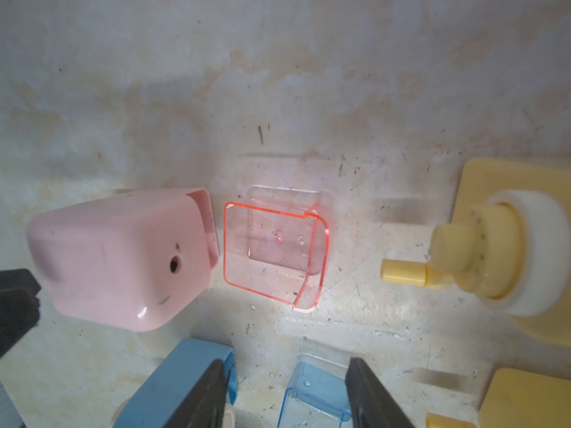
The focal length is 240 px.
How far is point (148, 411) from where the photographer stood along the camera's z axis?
154 millimetres

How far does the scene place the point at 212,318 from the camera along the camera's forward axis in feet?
0.68

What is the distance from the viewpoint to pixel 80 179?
20.5 cm

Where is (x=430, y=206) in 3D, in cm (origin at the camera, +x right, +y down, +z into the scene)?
(8.2, -0.4, 13.4)

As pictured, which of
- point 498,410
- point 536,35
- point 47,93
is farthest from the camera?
point 47,93

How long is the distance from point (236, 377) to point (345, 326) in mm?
118

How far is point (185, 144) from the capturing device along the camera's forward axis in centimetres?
16.8

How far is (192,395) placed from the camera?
6.8 centimetres

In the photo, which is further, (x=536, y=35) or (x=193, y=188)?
(x=193, y=188)

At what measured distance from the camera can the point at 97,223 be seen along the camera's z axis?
108 millimetres

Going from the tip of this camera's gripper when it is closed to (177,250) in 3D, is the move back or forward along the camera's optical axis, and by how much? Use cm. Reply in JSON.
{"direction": "forward", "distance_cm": 3.5}

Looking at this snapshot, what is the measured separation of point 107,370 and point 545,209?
1.304ft

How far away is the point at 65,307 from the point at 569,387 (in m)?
0.28

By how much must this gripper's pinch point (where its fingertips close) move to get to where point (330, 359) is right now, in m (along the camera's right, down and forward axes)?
(0.033, 0.052, 0.090)

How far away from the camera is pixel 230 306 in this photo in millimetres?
198

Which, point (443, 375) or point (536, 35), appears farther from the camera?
point (443, 375)

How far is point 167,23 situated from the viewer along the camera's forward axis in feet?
0.49

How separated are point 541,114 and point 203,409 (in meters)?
0.17

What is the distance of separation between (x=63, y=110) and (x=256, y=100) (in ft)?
0.52

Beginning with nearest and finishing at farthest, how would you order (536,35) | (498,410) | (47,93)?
(536,35) < (498,410) < (47,93)

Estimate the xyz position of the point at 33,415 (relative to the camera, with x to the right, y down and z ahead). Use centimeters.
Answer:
(-41.0, 30.6, 38.5)

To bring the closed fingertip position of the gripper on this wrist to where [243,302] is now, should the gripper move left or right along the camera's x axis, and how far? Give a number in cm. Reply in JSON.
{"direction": "left", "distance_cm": 3.6}

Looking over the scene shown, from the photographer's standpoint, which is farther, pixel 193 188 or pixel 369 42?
pixel 193 188

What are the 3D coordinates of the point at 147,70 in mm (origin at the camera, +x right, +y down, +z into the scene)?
(-90, -87, 160)

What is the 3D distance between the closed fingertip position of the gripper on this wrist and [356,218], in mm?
86

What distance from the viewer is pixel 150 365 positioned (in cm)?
25.4

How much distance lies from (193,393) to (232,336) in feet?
0.48
